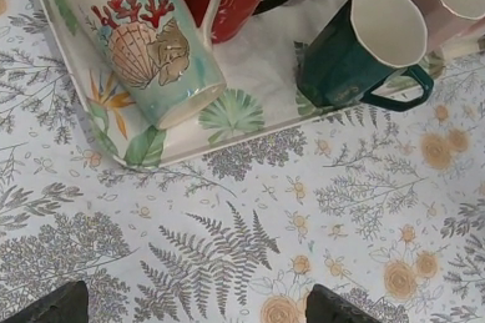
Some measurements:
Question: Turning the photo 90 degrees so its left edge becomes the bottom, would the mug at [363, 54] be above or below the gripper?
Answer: above

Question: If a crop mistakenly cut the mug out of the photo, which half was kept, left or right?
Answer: left

